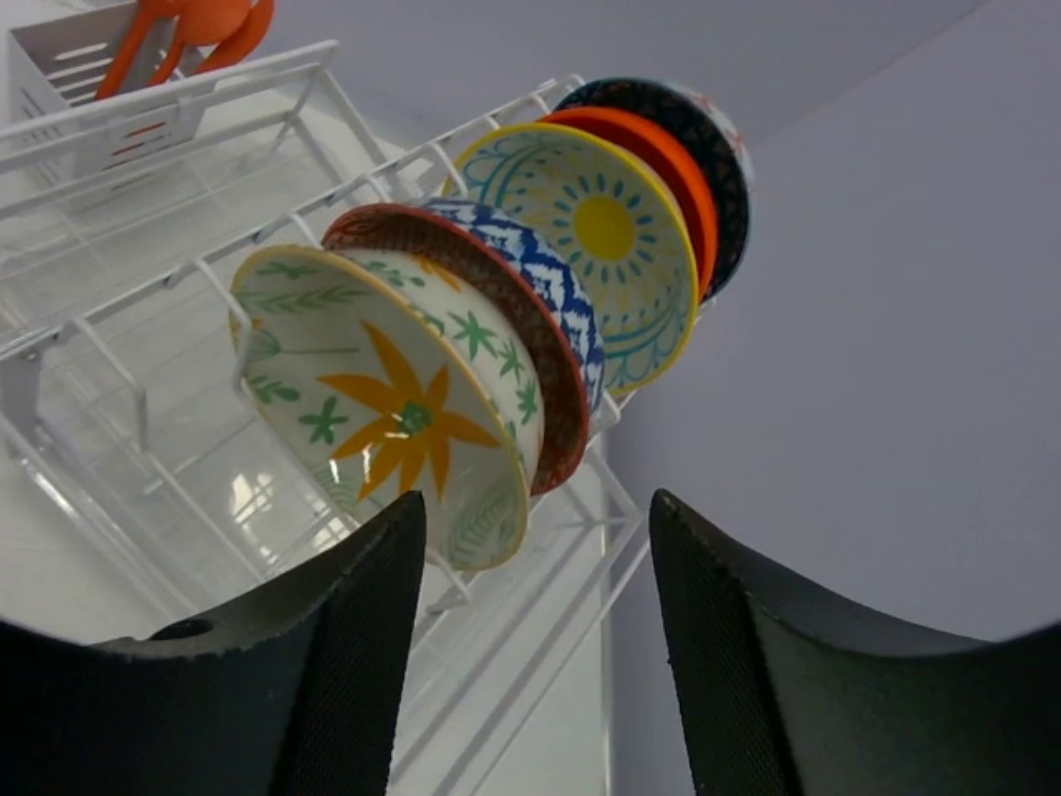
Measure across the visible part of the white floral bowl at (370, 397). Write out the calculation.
Actual size: about 11.7 cm
Edge pixels: (251, 258), (508, 557)
Size in the image = sqrt((508 - 251)^2 + (557 - 258)^2) = 394 px
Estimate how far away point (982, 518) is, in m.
0.436
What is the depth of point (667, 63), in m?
0.549
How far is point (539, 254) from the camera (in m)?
0.194
